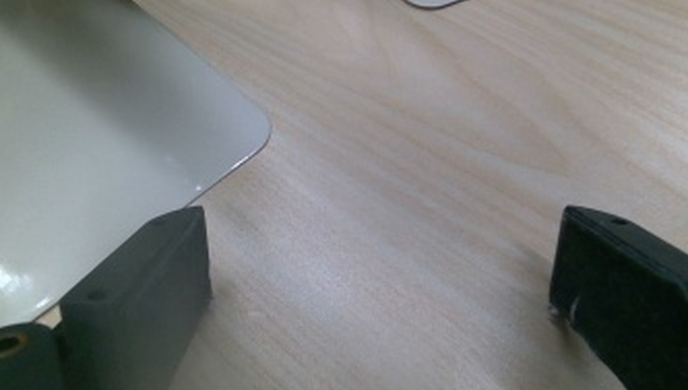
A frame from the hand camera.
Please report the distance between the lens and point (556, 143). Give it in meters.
0.124 meters.
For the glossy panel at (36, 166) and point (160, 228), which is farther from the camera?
The glossy panel at (36, 166).
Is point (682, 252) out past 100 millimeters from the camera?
No.
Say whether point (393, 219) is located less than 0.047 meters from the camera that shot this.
No.
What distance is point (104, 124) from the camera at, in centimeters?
12.6 centimeters.
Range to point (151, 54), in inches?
5.5 inches.
